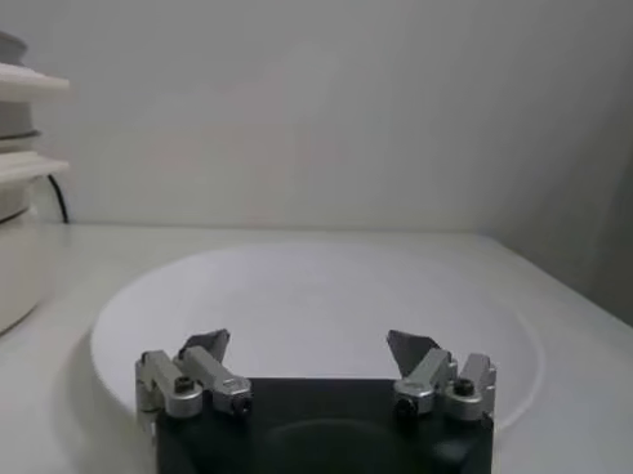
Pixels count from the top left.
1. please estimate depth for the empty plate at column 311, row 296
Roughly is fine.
0.40 metres
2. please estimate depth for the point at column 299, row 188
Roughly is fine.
0.61 metres
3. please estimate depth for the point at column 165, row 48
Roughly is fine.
0.55 metres
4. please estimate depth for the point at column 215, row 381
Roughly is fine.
0.14 metres
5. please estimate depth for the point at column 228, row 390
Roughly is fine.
0.14 metres
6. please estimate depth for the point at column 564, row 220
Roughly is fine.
0.65 metres
